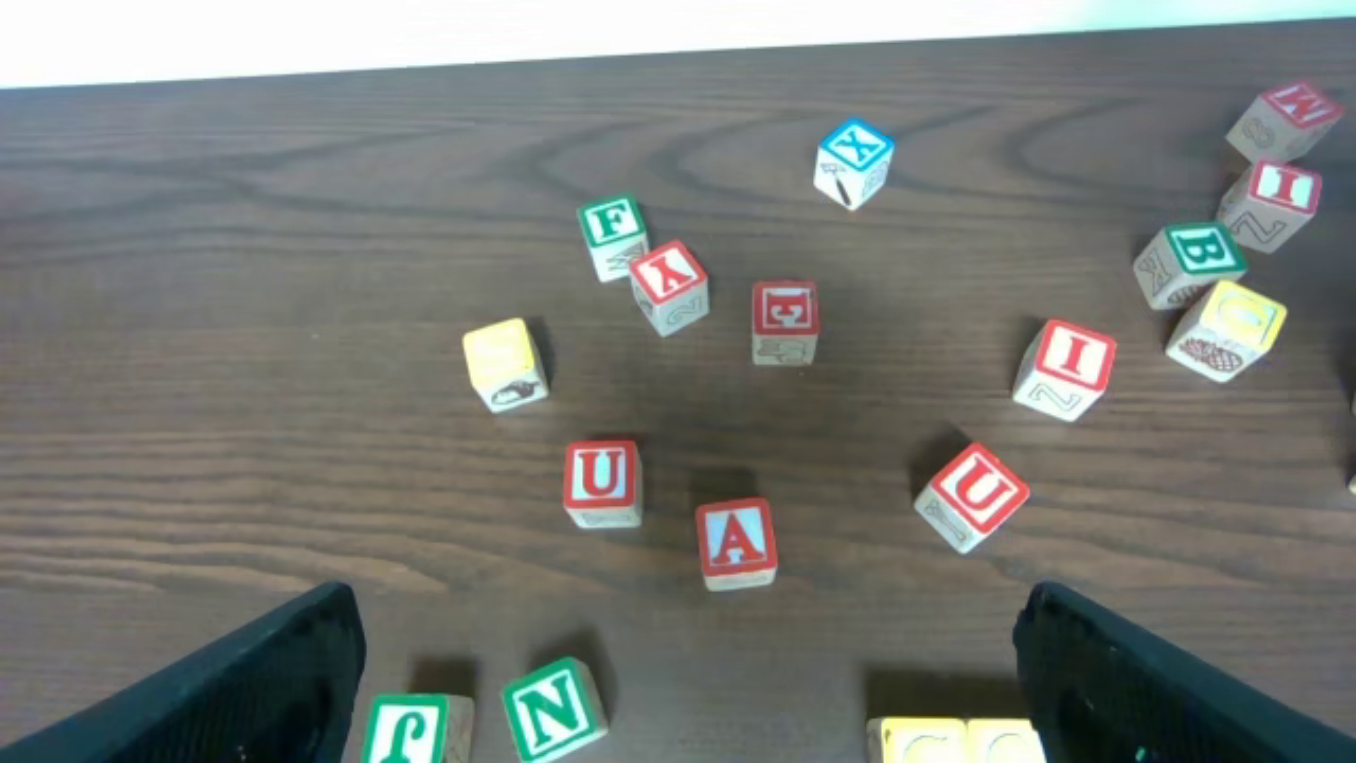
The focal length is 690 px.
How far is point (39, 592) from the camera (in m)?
0.319
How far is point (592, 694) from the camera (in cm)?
27.0
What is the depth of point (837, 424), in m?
0.331
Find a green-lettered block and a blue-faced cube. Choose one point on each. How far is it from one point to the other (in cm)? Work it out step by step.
Green-lettered block: at (554, 706), depth ≈ 25.4 cm
Blue-faced cube: at (854, 149), depth ≈ 37.1 cm
Gap in the image plane ≈ 28.3 cm
Depth gap = 37.1 - 25.4 = 11.7 cm
Straight-line distance = √(gap in the image plane² + depth gap²) = √(28.3² + 11.7²) = 30.6 cm
